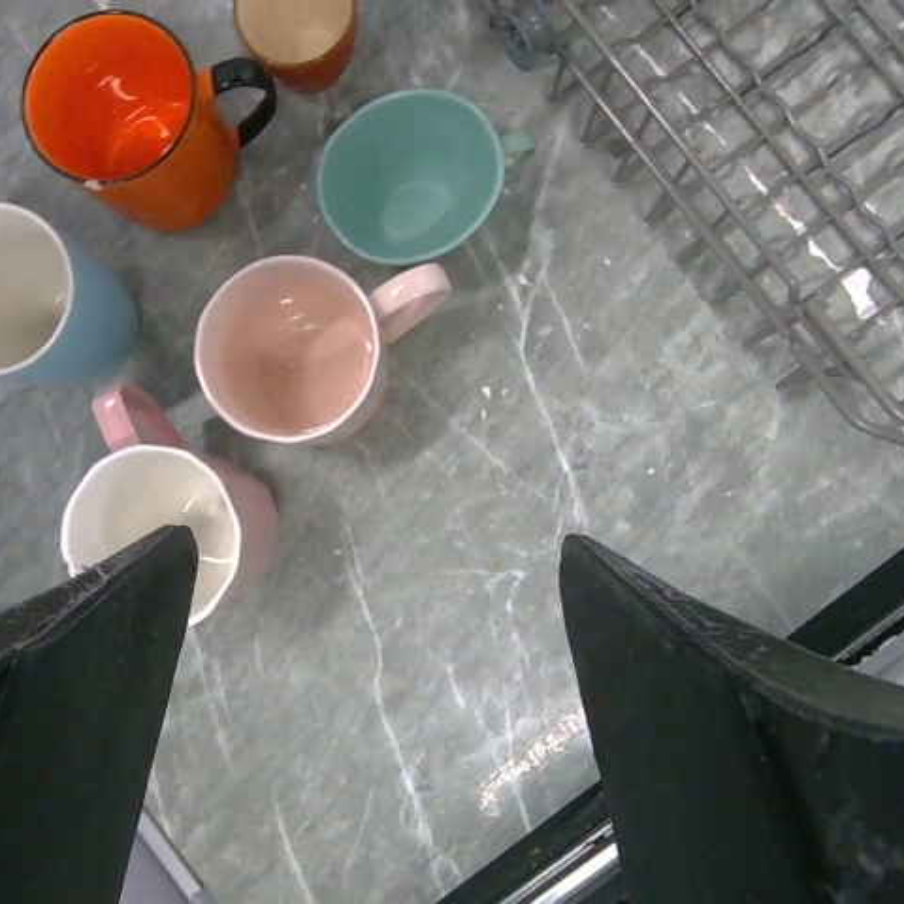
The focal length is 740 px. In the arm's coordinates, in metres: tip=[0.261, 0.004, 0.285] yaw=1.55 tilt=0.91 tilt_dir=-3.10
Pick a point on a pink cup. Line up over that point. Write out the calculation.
Pink cup: pixel (294, 339)
Where the gripper would land: (434, 506)
Offset right in the image: about -0.080 m
Offset up in the image: about 0.095 m
Image right, in the arm's axes = (cos(yaw), sin(yaw)) = (cos(1.55), sin(1.55)) = (0.021, 1.000)
Image up, in the arm's axes = (-sin(yaw), cos(yaw)) = (-1.000, 0.021)
Move = offset right * image right + offset up * image up = -0.080 * (0.021, 1.000) + 0.095 * (-1.000, 0.021) = (-0.097, -0.078) m
Target = tip + move = (0.261, 0.004) + (-0.097, -0.078) = (0.164, -0.074) m
Length of the move = sqrt((-0.097)^2 + (-0.078)^2) = 0.124 m
Lined up to begin with (within 0.02 m)? 0.124 >= 0.02, so no
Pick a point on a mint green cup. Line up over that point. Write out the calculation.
Mint green cup: pixel (411, 174)
Where the gripper would land: (434, 506)
Offset right in the image: about -0.012 m
Offset up in the image: about 0.189 m
Image right, in the arm's axes = (cos(yaw), sin(yaw)) = (cos(1.55), sin(1.55)) = (0.021, 1.000)
Image up, in the arm's axes = (-sin(yaw), cos(yaw)) = (-1.000, 0.021)
Move = offset right * image right + offset up * image up = -0.012 * (0.021, 1.000) + 0.189 * (-1.000, 0.021) = (-0.189, -0.008) m
Target = tip + move = (0.261, 0.004) + (-0.189, -0.008) = (0.072, -0.004) m
Length of the move = sqrt((-0.189)^2 + (-0.008)^2) = 0.189 m
Lined up to begin with (within 0.02 m)? 0.189 >= 0.02, so no
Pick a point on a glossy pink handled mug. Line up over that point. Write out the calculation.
Glossy pink handled mug: pixel (151, 484)
Where the gripper would land: (434, 506)
Offset right in the image: about -0.136 m
Offset up in the image: about 0.012 m
Image right, in the arm's axes = (cos(yaw), sin(yaw)) = (cos(1.55), sin(1.55)) = (0.021, 1.000)
Image up, in the arm's axes = (-sin(yaw), cos(yaw)) = (-1.000, 0.021)
Move = offset right * image right + offset up * image up = -0.136 * (0.021, 1.000) + 0.012 * (-1.000, 0.021) = (-0.015, -0.136) m
Target = tip + move = (0.261, 0.004) + (-0.015, -0.136) = (0.246, -0.132) m
Length of the move = sqrt((-0.015)^2 + (-0.136)^2) = 0.137 m
Lined up to begin with (within 0.02 m)? 0.137 >= 0.02, so no
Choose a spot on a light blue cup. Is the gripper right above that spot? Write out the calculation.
Light blue cup: pixel (4, 300)
Where the gripper would land: (434, 506)
Offset right in the image: about -0.231 m
Offset up in the image: about 0.112 m
Image right, in the arm's axes = (cos(yaw), sin(yaw)) = (cos(1.55), sin(1.55)) = (0.021, 1.000)
Image up, in the arm's axes = (-sin(yaw), cos(yaw)) = (-1.000, 0.021)
Move = offset right * image right + offset up * image up = -0.231 * (0.021, 1.000) + 0.112 * (-1.000, 0.021) = (-0.117, -0.229) m
Target = tip + move = (0.261, 0.004) + (-0.117, -0.229) = (0.144, -0.225) m
Length of the move = sqrt((-0.117)^2 + (-0.229)^2) = 0.257 m
Lined up (within 0.02 m)? 0.257 >= 0.02, so no
